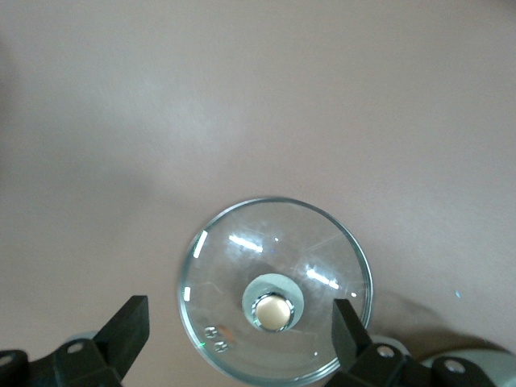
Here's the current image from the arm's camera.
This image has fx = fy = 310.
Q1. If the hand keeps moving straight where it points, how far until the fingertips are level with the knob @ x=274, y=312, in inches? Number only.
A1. 6.4

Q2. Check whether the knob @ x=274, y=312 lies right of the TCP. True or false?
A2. True.

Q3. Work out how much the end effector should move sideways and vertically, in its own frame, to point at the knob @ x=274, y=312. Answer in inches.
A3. 1.0 to the right / 3.0 down

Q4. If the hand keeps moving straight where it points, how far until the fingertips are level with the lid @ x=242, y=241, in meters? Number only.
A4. 0.232

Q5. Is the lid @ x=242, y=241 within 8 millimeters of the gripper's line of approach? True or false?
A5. False.

